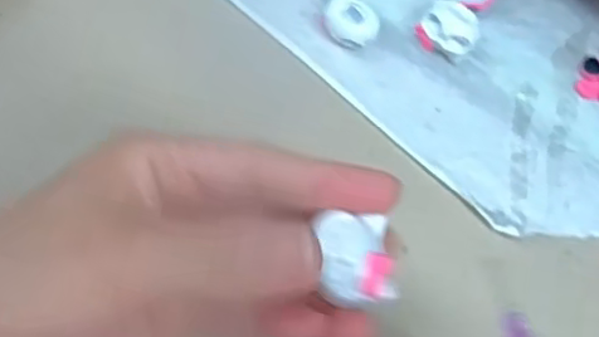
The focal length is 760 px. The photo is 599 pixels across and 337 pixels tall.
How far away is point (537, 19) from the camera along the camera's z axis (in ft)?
1.145

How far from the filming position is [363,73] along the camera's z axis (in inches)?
13.64

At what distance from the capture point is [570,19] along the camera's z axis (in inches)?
13.77

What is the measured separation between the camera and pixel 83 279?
196 mm

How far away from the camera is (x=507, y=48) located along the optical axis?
34.6cm

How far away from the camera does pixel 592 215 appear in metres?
0.341

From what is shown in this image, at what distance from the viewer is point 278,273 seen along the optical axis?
19.5cm

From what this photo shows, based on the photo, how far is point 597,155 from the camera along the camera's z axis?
34.0 centimetres

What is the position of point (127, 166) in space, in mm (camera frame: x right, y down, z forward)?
(-51, -1, 219)

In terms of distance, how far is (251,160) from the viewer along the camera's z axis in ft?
0.751

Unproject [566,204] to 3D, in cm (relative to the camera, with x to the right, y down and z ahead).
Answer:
(11.3, 1.4, 34.3)

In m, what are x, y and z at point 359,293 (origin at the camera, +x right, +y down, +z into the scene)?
(0.016, 0.034, 0.218)
